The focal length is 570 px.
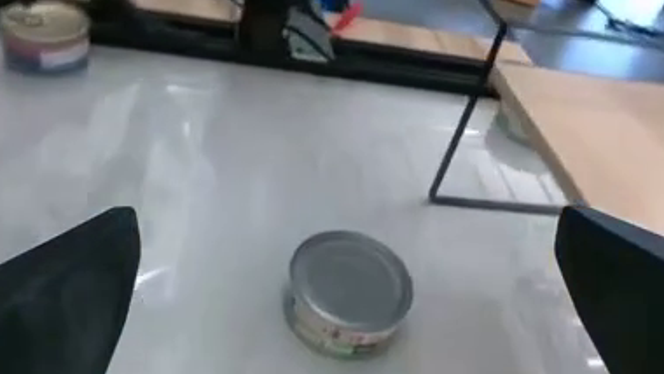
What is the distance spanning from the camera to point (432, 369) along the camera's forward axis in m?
0.398

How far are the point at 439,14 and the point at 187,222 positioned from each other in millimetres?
2918

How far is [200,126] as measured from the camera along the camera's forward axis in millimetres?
541

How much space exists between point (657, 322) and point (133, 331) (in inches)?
13.35

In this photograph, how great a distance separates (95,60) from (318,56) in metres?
0.249

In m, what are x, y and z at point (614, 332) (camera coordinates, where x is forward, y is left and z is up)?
(0.095, -0.045, -0.023)

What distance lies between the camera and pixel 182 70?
610mm

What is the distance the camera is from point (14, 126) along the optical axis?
481 millimetres

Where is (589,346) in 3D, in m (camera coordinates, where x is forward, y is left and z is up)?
(0.445, -0.194, -0.120)

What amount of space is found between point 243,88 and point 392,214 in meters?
0.222

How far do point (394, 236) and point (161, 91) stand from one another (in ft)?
0.909

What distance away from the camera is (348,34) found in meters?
0.738

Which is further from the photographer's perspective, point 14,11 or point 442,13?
point 442,13

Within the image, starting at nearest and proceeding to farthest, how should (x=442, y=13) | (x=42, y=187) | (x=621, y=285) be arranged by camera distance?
(x=621, y=285), (x=42, y=187), (x=442, y=13)

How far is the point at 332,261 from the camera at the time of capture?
0.404 meters

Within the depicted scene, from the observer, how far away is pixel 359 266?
405mm

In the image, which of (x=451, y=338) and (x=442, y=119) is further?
(x=442, y=119)

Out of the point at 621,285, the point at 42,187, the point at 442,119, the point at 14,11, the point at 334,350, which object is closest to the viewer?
the point at 621,285

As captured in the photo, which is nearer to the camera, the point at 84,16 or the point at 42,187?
the point at 42,187

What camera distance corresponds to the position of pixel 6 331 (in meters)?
0.066

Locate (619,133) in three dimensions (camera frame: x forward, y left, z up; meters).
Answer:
(0.393, -0.196, 0.037)

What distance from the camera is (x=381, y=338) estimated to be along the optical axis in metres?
0.376

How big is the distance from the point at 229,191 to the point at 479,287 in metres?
0.218
